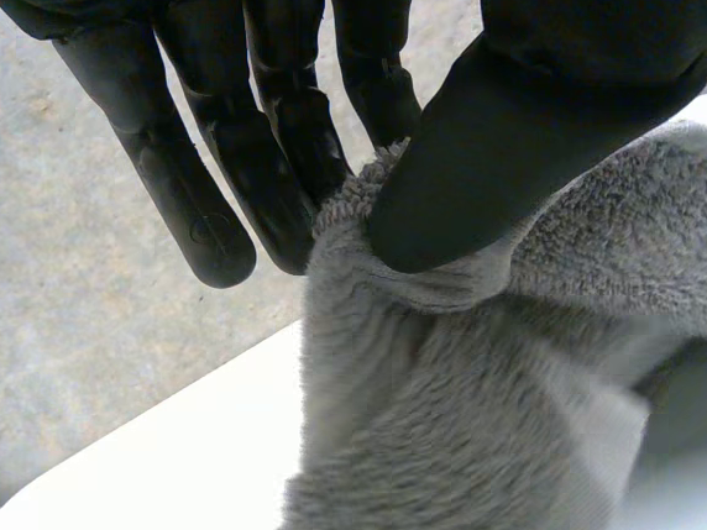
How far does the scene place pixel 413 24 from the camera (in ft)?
2.412

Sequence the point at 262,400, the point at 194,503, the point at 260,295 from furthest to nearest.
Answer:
the point at 260,295 > the point at 262,400 > the point at 194,503

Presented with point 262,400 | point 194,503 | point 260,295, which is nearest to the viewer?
point 194,503

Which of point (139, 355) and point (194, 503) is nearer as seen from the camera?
point (194, 503)

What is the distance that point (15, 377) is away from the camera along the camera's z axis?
0.623 m

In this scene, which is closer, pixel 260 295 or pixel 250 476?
pixel 250 476

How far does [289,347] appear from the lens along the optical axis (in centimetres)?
66.7

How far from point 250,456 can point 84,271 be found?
0.342 meters

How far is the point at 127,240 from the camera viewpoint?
64.7 cm

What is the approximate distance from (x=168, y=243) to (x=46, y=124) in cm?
20.5

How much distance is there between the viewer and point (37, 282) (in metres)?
0.619

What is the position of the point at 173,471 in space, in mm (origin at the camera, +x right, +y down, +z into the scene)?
(-196, 225, 519)

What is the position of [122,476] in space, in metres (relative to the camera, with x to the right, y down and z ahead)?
(-0.263, 0.241, 0.541)

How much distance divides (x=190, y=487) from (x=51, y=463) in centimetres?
29.5

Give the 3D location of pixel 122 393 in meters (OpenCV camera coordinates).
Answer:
(-0.320, 0.179, 0.665)

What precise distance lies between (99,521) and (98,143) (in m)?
0.447

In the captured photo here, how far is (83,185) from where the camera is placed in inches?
24.56

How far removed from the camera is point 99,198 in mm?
631

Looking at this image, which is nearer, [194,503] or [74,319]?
[194,503]

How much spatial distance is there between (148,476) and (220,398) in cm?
12.6

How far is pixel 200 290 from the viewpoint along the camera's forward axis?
68.3cm

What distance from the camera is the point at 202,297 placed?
68.4 centimetres

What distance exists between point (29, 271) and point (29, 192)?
0.328ft
